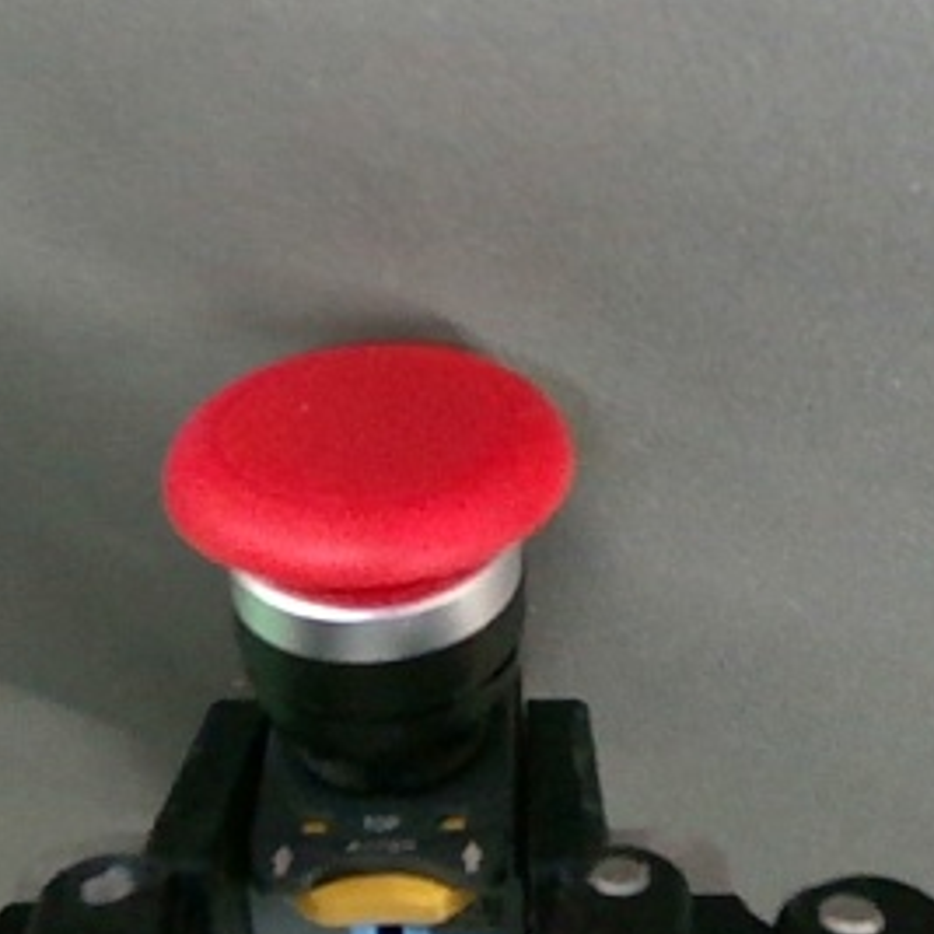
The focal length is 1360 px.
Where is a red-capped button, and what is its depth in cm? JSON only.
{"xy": [362, 477], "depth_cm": 12.0}
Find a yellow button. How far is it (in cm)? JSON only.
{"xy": [386, 897], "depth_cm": 12.7}
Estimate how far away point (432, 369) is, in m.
0.14
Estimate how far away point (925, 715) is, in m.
0.17
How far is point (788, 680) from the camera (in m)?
0.17
